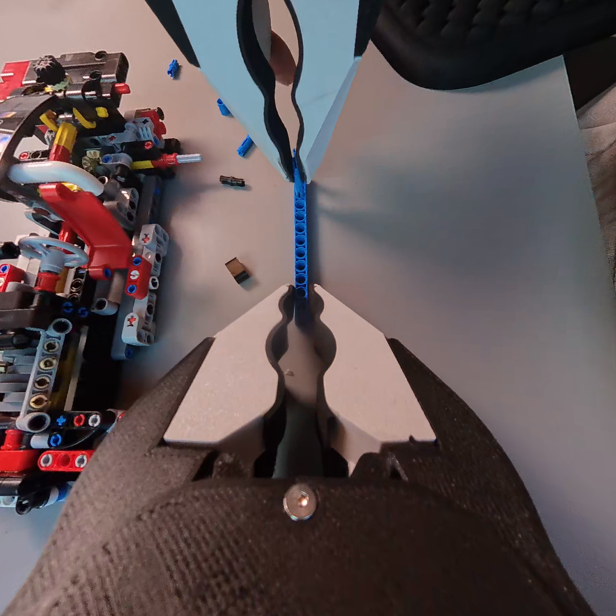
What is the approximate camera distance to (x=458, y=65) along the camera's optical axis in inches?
7.12

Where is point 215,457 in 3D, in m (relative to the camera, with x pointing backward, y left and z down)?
(-0.061, 0.021, 0.034)

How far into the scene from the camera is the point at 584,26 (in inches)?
7.19

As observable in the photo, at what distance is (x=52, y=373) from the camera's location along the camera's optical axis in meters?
0.121

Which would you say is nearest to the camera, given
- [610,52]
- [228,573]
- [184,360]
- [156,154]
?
[228,573]

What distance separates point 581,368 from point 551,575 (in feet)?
0.422

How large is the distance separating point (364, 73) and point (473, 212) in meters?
0.133

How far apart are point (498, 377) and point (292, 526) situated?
13.1 centimetres

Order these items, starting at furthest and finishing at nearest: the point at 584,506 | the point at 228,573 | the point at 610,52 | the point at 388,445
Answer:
the point at 610,52 → the point at 584,506 → the point at 388,445 → the point at 228,573

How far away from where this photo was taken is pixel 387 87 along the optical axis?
0.652 ft

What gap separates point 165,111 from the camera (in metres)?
0.210

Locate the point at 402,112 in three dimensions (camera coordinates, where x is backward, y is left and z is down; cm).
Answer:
(-19.1, -6.4, -13.2)

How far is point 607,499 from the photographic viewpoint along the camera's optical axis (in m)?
0.118

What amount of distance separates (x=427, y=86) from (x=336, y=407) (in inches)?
8.99

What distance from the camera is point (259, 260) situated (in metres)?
0.166

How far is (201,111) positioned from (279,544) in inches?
10.14

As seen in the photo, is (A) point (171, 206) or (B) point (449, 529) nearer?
(B) point (449, 529)

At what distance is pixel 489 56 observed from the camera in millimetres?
179

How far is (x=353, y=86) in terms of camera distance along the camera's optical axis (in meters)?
0.201

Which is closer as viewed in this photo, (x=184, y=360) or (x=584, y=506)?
(x=184, y=360)

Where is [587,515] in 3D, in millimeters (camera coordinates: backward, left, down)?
(-117, -117, 88)

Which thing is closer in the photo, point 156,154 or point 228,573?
point 228,573

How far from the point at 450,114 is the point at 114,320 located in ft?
0.804
